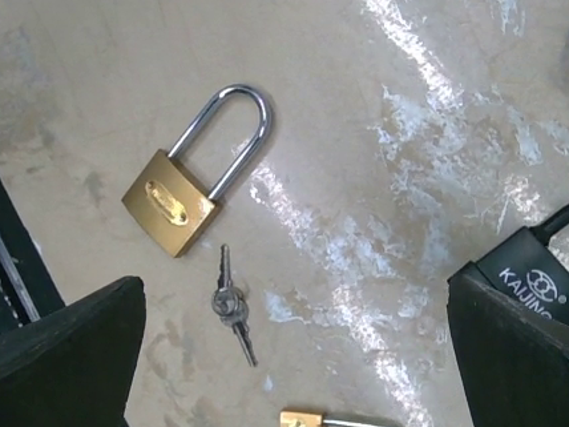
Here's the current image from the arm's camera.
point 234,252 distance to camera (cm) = 33.2
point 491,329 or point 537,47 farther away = point 537,47
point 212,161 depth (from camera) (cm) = 34.0
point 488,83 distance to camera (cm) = 28.0
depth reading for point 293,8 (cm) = 32.3
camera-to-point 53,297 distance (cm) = 38.7
